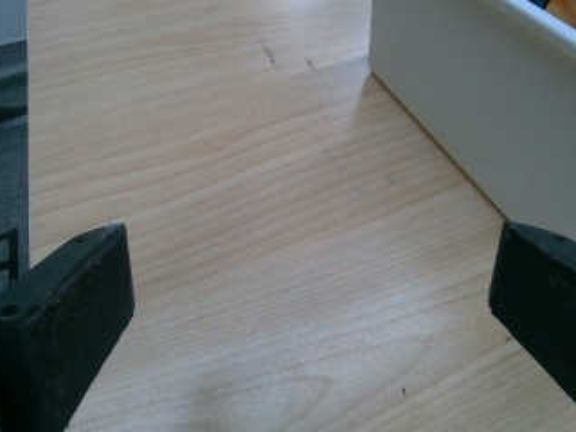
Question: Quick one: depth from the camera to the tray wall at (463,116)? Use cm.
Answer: 17.8 centimeters

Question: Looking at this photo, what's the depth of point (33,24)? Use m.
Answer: 0.278 meters

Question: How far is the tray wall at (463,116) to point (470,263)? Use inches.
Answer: 2.6 inches

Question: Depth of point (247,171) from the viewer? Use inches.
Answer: 7.8 inches

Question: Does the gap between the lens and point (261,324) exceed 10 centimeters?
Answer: yes

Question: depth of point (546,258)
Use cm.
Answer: 8.2 centimeters

